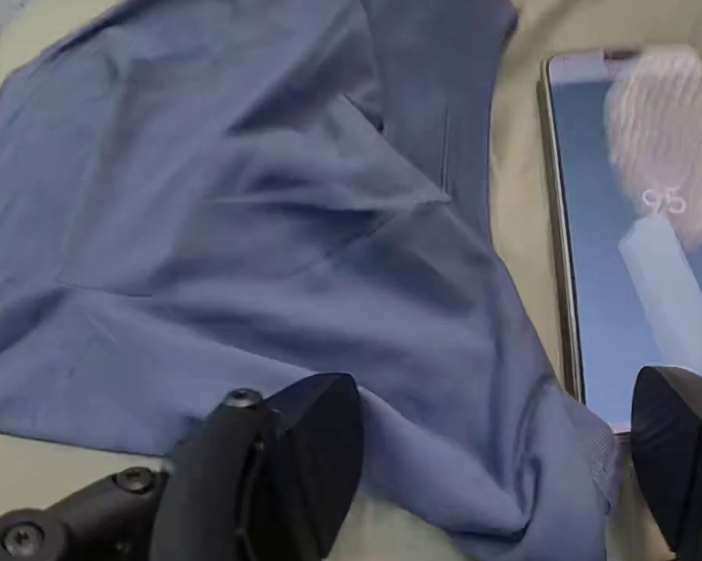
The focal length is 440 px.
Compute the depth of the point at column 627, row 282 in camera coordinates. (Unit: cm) 11.3 cm
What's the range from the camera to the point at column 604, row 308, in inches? 4.5 in
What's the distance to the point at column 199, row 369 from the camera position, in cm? 21.6 cm
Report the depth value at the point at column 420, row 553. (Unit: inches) 4.6 in
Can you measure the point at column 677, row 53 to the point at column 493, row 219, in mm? 111 mm
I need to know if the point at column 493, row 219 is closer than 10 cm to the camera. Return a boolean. false
